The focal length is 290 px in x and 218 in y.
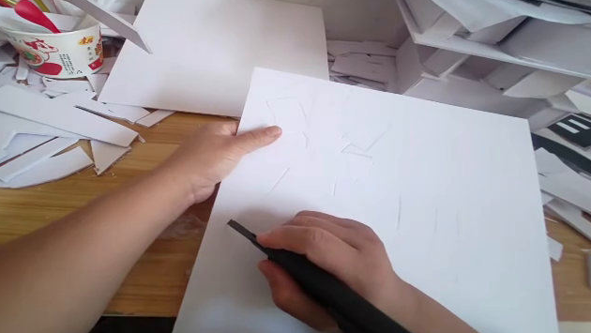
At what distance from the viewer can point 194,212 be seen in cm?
28.8

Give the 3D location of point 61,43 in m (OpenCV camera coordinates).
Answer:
(-0.290, -0.198, 0.289)

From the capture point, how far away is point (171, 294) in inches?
9.55

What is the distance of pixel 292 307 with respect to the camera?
0.650 ft

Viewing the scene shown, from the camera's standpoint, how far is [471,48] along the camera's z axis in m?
0.369

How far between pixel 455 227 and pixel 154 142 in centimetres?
32.5

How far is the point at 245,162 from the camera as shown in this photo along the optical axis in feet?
0.854

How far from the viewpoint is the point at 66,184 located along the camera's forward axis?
0.263 m

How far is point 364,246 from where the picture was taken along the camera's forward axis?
20.2 centimetres

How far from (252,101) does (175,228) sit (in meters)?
0.172

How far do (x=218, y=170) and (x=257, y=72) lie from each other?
0.452ft

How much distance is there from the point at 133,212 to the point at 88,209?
0.032 m

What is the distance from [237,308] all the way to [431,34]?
423 millimetres

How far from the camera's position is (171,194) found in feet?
0.714

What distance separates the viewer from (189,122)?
0.359 metres

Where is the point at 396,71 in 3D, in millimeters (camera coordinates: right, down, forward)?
(181, -234, 539)

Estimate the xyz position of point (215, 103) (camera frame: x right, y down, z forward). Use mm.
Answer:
(-110, -113, 377)

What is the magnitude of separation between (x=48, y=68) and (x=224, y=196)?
0.348m
